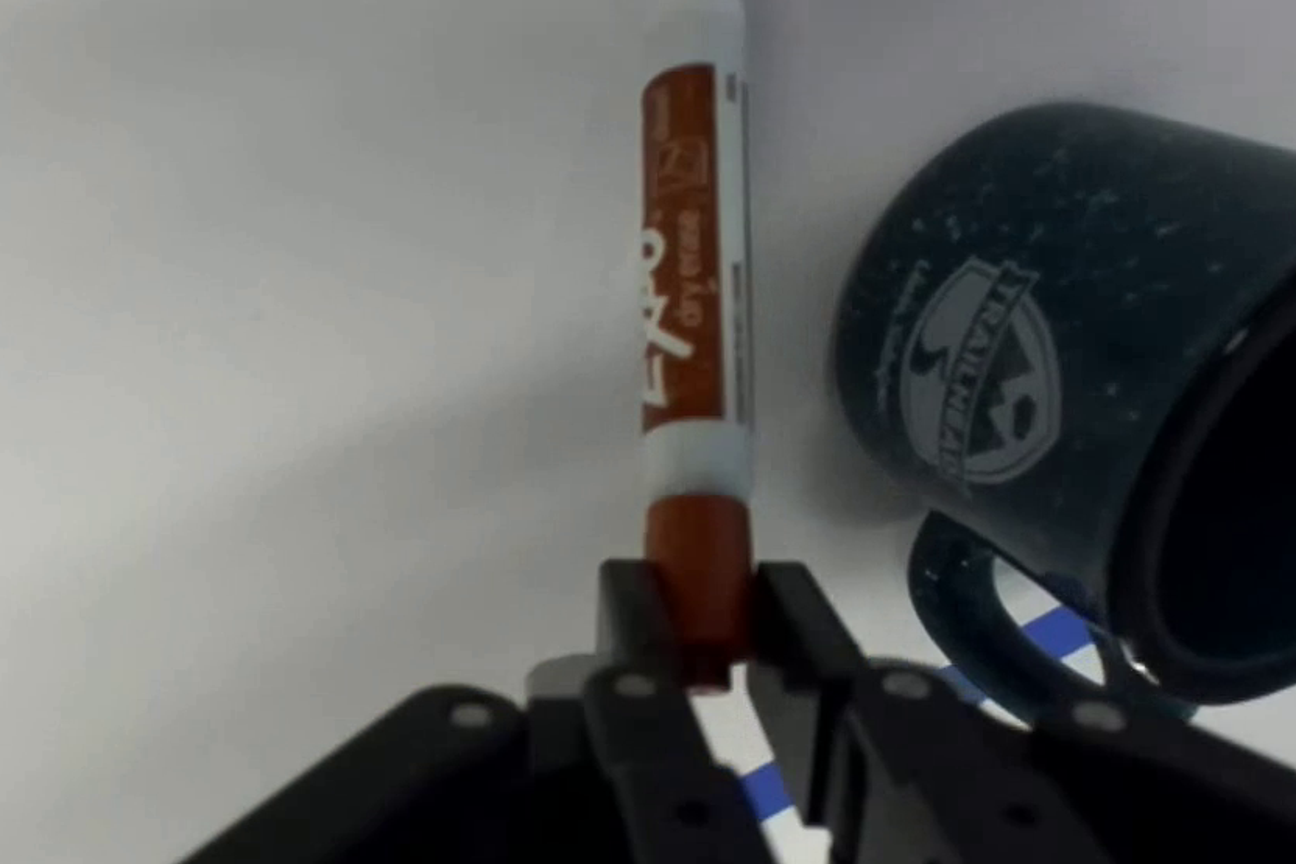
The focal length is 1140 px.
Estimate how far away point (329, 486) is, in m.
0.238
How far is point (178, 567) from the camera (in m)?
0.235
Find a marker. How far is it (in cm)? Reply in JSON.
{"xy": [692, 257], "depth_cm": 17.9}
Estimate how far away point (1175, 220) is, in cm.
19.6
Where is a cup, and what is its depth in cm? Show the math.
Location: (1106, 354)
Edge pixels: (1113, 637), (1218, 134)
Apparent size = √((1218 - 1113)² + (637 - 134)²) = 514 px
Actual size ≈ 9.6 cm
Distance from the camera = focal length · actual size / apparent size = 1140 · 9.6 / 514 = 21.3 cm
